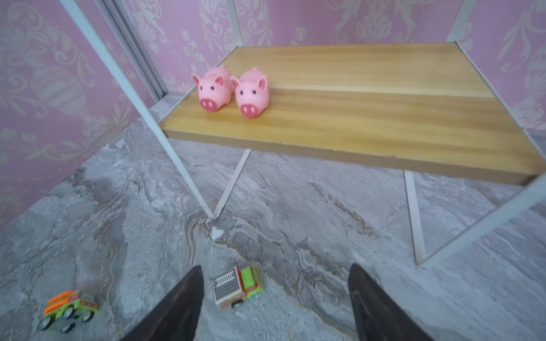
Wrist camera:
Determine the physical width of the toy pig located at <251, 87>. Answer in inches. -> approx. 1.2 inches
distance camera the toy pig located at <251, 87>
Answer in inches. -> approx. 6.5 inches
